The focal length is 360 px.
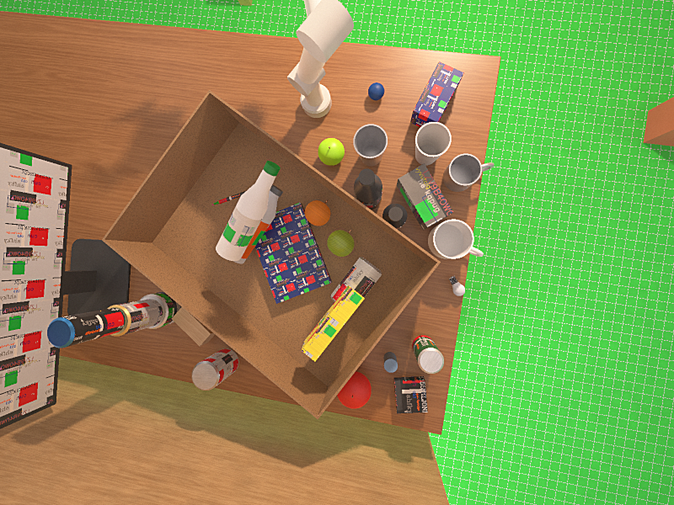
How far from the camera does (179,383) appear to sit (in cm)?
113.6

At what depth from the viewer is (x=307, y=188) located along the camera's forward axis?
0.910m

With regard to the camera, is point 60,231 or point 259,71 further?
point 259,71

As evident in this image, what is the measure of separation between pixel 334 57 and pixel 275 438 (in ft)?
3.171

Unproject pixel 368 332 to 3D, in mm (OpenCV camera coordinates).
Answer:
(77, 195, 887)

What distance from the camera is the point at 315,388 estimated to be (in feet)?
2.751

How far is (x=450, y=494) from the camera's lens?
159.0 centimetres

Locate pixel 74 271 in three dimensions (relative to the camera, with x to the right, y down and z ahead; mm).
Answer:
(-648, 47, 893)

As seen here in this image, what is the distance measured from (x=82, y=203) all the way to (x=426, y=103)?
0.930 meters

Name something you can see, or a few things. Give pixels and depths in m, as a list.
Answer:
- box (424, 196): 0.808 m
- bottle (247, 215): 0.745 m
- cylinder (390, 362): 0.820 m
- can (215, 369): 0.804 m

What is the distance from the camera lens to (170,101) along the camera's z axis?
3.143 feet

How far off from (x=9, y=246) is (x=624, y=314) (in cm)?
204.8

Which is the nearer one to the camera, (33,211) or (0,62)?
(33,211)

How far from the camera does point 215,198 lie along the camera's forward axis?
936 mm

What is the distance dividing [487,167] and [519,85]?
3.492 ft

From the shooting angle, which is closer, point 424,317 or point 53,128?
point 424,317

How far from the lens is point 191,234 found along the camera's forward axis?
0.942m

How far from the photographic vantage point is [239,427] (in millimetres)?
930
